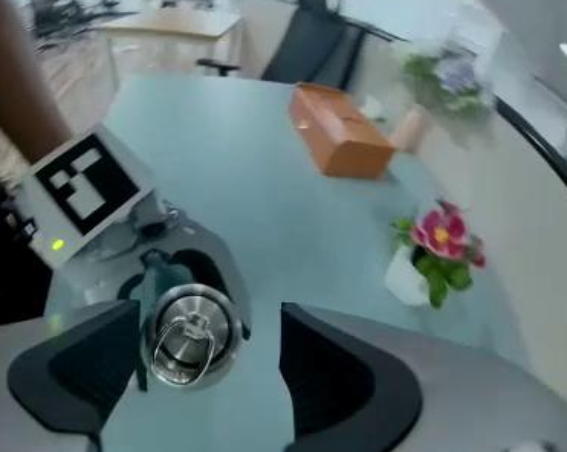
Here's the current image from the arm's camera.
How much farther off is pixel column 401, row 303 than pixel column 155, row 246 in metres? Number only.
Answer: 0.200
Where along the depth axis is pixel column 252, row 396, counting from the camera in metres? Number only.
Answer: 0.220
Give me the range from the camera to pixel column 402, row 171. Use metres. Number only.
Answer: 0.588
